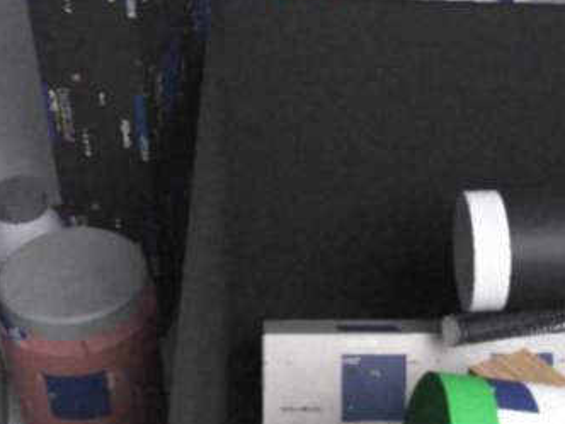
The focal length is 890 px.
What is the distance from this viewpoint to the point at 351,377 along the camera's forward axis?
44.3cm

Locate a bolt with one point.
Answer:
[530, 322]

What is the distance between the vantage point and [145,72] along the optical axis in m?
0.473

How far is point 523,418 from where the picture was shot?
0.255 m

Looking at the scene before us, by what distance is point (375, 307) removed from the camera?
605mm

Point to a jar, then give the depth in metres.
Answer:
(84, 353), 0.425 metres

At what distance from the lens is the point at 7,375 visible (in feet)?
1.804
